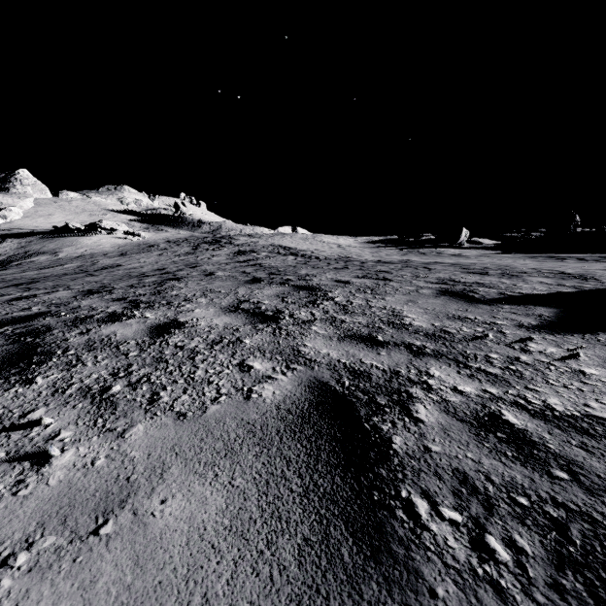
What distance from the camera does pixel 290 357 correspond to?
92.0 inches

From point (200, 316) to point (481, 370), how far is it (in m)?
2.89

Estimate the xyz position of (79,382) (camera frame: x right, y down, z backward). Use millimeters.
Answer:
(-1397, 494, -1936)

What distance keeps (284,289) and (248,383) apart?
3728 mm

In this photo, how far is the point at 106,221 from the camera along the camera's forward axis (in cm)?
2854

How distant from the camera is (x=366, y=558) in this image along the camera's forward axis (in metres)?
0.86

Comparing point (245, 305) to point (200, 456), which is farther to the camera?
point (245, 305)

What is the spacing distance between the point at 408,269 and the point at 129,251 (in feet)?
66.1

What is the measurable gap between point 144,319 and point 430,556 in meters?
3.44

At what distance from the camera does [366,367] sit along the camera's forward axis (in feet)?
7.06

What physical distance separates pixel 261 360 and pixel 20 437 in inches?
52.0

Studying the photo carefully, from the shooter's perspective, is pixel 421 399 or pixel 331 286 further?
pixel 331 286

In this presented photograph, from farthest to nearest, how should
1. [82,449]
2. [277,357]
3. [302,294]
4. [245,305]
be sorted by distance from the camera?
[302,294]
[245,305]
[277,357]
[82,449]

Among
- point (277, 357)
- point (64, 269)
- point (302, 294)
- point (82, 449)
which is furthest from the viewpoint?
point (64, 269)

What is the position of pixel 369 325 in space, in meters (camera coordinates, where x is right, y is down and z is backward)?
(0.68, 0.23, -3.20)

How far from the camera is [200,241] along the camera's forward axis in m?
28.6

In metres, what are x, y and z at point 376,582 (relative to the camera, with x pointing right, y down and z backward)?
(0.19, 0.71, -0.80)

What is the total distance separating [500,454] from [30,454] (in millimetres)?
1919

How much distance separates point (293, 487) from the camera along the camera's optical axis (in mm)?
1105

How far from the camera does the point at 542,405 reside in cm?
165

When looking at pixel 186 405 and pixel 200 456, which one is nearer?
pixel 200 456

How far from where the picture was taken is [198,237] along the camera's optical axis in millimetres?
32775

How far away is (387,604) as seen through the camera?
29.5 inches
